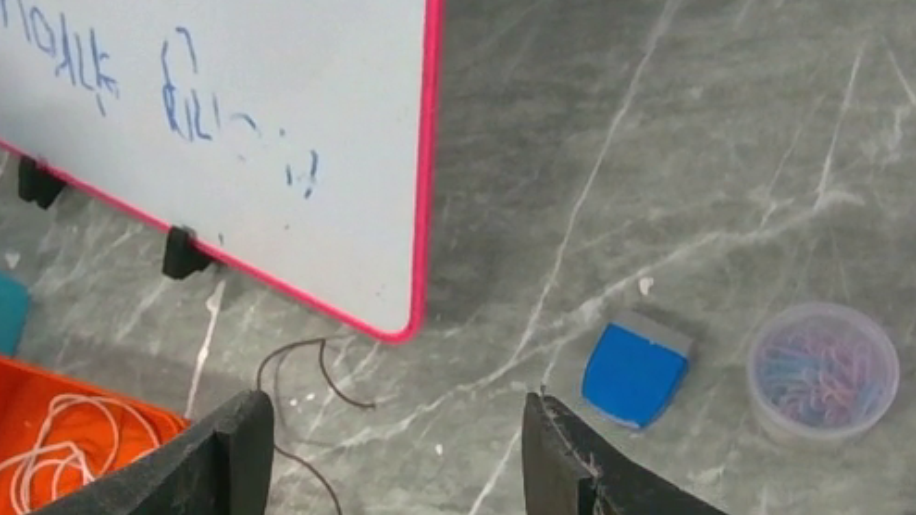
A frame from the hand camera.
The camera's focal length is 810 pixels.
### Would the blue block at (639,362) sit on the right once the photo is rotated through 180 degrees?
no

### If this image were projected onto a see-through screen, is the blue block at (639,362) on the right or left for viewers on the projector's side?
right

